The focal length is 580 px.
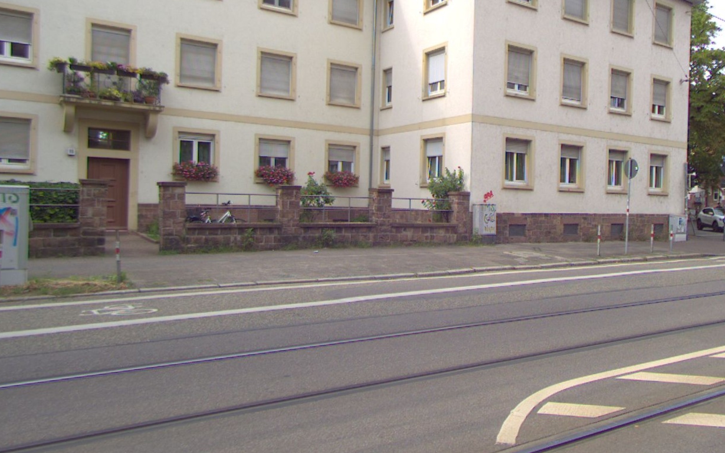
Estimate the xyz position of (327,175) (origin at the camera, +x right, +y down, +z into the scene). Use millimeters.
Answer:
(-1306, -1902, 22473)

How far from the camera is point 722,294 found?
9383 mm

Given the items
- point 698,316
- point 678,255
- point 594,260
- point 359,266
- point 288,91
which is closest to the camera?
point 698,316

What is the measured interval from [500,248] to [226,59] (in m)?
11.4

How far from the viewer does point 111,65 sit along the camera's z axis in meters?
17.9

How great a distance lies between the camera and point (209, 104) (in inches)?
801

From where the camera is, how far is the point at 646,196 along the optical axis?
23.0m

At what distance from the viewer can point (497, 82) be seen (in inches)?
739

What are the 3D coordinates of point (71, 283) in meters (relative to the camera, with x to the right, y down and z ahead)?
(-4.46, 0.83, 9.55)

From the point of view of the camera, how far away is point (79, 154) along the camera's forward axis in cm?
1860

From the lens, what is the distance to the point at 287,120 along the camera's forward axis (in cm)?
2171

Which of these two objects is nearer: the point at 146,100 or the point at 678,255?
the point at 678,255

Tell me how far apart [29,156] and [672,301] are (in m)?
17.5

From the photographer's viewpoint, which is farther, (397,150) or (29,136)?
(397,150)

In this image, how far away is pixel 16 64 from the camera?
17681mm

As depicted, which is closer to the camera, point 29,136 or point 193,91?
point 29,136

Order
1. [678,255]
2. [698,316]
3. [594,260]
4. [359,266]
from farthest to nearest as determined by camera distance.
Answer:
[678,255] → [594,260] → [359,266] → [698,316]

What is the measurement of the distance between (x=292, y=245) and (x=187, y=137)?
7128 mm

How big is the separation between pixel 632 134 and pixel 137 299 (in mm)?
20152

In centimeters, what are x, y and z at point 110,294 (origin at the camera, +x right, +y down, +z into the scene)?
(-371, 95, 912)

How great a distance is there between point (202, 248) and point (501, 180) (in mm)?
9966

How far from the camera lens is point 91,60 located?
17.6 metres

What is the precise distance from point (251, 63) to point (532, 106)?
10.1m
